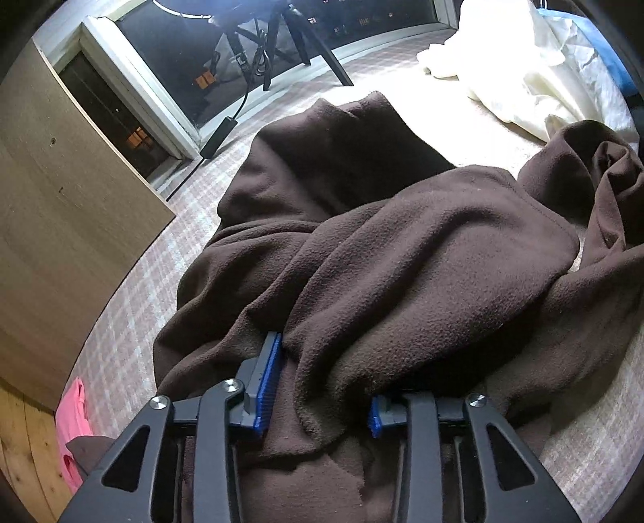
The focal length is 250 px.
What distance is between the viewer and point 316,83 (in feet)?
1.033

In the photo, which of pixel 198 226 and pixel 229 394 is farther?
pixel 198 226

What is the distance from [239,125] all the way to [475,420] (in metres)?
0.404

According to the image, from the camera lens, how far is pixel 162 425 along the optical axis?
1.98 inches

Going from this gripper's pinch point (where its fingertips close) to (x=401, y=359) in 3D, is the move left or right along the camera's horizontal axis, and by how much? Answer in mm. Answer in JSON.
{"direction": "right", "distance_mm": 23}

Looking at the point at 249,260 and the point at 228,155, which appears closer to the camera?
the point at 249,260

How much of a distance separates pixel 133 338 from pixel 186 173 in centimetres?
23.1

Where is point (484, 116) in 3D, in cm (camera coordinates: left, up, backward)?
(-17.3, 16.2, -18.0)

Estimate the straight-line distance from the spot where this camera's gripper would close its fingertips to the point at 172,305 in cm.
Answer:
13.8

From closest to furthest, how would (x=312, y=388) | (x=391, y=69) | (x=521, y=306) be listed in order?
(x=521, y=306) < (x=312, y=388) < (x=391, y=69)

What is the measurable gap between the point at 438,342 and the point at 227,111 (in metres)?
0.465

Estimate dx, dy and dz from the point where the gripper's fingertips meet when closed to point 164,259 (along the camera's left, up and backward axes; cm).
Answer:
(16.2, 4.6, -8.9)

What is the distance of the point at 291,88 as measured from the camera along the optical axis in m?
0.332

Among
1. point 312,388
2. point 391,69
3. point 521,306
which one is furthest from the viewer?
point 391,69

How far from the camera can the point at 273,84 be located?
0.367 m

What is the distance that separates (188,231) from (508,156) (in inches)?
12.21

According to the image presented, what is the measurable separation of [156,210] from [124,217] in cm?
4.6

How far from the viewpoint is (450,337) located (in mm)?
61

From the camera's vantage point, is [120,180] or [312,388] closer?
[312,388]

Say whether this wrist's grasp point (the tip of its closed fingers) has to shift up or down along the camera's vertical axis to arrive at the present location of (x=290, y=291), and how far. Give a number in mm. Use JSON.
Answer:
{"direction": "up", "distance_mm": 26}

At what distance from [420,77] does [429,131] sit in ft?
0.525

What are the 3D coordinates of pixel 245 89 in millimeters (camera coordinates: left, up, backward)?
(141, 337, -356)

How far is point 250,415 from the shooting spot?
66mm

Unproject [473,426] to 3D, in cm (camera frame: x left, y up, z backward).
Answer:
(-4.5, -4.6, -5.1)

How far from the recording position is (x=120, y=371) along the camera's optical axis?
174 millimetres

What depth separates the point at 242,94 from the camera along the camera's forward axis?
0.359 m

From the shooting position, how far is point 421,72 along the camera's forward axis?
10.19 inches
